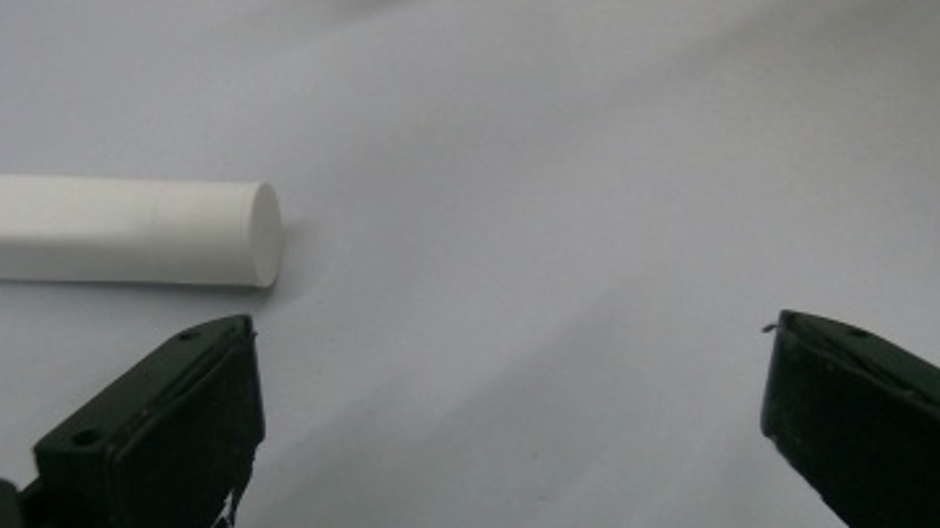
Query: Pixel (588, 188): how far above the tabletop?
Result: 0.0 in.
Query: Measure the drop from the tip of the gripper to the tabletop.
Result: 0.9 in.
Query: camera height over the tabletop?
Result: 5.0 in.
